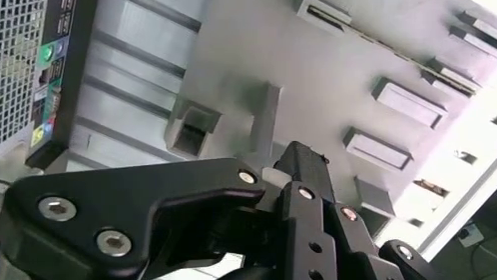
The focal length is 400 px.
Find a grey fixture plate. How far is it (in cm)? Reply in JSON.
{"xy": [252, 41], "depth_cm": 30.0}
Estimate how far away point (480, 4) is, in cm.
28.4
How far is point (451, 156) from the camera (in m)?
0.351
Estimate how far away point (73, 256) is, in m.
0.068
